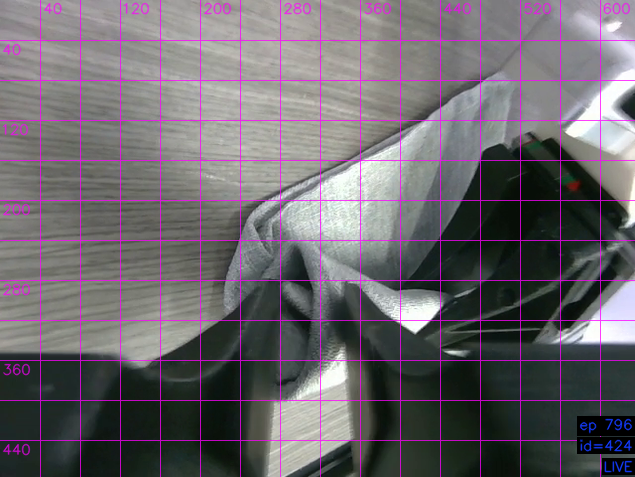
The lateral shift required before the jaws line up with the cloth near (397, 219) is 0.05 metres right.
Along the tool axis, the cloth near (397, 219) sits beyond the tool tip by 0.07 metres.
